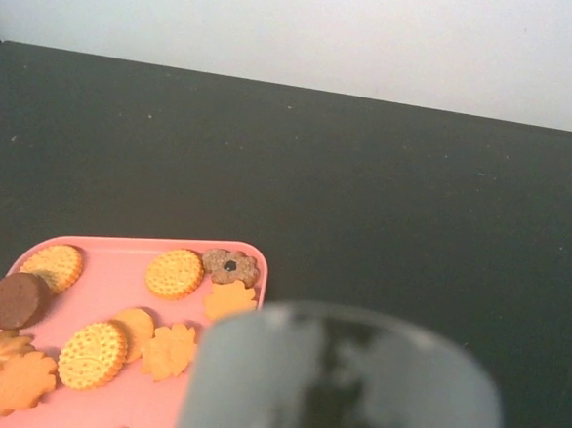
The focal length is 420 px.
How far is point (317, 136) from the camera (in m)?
0.51
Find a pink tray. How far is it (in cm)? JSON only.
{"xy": [136, 403], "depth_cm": 29.5}
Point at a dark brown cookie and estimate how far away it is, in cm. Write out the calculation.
Pixel: (18, 301)
Edge pixels: (19, 273), (19, 329)
Size in the image = 329 − 273 = 56 px
Real size ≈ 4.3 cm
Distance = focal length × real size / size in the image = 420 × 4.3 / 56 = 32.2 cm
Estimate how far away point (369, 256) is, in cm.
38.8
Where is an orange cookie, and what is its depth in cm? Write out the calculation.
Pixel: (173, 271)
Edge pixels: (145, 274), (202, 274)
Size in the image = 202 − 145 = 57 px
Real size ≈ 4.8 cm
Distance = focal length × real size / size in the image = 420 × 4.8 / 57 = 35.4 cm
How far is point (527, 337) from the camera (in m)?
0.34
